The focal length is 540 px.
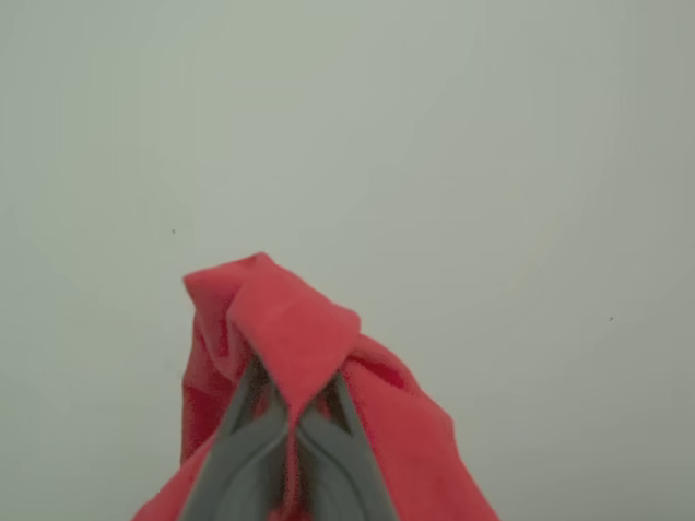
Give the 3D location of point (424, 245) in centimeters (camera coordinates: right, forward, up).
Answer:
(8.3, 60.1, 1.6)

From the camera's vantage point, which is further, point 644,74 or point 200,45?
point 644,74

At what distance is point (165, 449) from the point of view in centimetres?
57.6

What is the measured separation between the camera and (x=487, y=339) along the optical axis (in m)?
0.635

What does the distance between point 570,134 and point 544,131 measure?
1.20 inches

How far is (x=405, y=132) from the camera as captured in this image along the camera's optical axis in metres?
0.576

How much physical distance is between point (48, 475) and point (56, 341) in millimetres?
162

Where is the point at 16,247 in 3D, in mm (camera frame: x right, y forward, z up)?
(-337, 514, 15)

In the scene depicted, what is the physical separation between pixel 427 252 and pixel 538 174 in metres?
0.146

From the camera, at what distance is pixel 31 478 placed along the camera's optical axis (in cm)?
54.7

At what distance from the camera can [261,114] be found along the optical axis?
54.6 centimetres

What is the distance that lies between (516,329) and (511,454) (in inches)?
6.61

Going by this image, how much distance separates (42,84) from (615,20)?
22.96 inches

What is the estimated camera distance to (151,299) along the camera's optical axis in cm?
54.9

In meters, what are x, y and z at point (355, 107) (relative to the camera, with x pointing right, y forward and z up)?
(0.006, 0.563, 0.155)

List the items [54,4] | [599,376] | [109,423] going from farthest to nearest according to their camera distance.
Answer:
[599,376]
[109,423]
[54,4]

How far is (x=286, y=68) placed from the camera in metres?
0.543

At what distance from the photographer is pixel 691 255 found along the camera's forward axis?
2.175ft

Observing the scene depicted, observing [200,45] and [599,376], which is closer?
[200,45]

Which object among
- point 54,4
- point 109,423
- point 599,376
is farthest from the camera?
point 599,376

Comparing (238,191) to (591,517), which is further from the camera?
(591,517)

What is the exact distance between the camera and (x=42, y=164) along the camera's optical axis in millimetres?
510

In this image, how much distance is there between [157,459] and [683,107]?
708 millimetres
